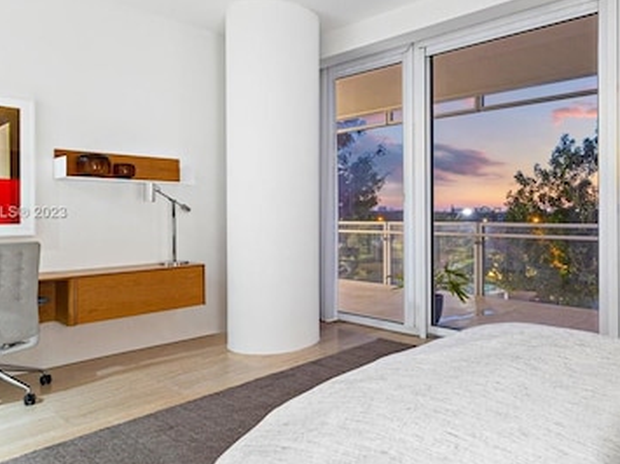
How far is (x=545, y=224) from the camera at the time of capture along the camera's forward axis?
11.5 feet

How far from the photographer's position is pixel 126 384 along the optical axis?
3642 millimetres

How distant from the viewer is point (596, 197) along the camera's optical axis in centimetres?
320

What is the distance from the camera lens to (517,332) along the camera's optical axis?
2.09 m

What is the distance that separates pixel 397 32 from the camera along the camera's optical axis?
4.07m

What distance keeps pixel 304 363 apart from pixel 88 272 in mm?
1608

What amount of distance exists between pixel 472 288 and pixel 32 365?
324 centimetres

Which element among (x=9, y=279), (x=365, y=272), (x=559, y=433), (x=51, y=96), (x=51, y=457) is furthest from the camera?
(x=365, y=272)

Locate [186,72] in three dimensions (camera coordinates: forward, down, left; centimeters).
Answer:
(467, -137, 102)

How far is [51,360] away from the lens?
13.5ft

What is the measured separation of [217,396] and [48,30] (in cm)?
284

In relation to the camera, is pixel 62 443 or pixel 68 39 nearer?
pixel 62 443

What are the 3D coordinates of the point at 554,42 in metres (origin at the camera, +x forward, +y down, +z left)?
(3.41, -1.34, -1.72)

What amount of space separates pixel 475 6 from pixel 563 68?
760 millimetres

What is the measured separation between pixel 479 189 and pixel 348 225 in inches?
57.2

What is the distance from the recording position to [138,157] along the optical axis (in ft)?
14.4

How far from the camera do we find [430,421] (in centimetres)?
136

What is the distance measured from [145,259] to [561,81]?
11.4 feet

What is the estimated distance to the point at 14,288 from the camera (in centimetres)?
332

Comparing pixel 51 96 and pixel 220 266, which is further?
pixel 220 266

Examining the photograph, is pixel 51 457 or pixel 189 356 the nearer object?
pixel 51 457

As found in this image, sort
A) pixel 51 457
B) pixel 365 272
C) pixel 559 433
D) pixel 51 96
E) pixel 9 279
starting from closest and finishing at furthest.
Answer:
pixel 559 433 < pixel 51 457 < pixel 9 279 < pixel 51 96 < pixel 365 272

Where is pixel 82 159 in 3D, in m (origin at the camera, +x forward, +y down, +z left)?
(3.99, -0.52, 1.55)
